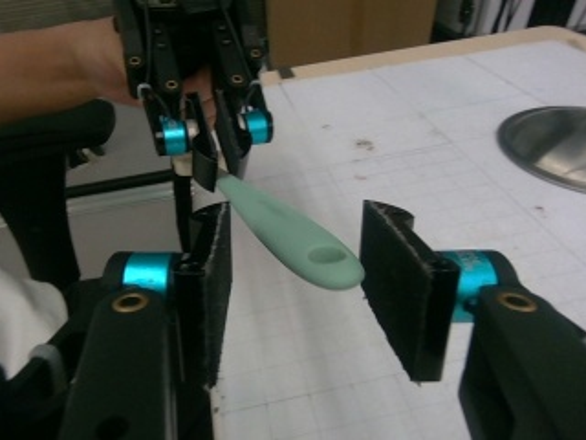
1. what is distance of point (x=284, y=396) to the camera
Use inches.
8.4
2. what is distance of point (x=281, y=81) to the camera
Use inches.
20.8
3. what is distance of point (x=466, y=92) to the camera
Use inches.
18.5
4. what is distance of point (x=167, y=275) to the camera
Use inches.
3.0
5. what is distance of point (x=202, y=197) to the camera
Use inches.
13.6
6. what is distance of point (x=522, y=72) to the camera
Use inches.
19.8
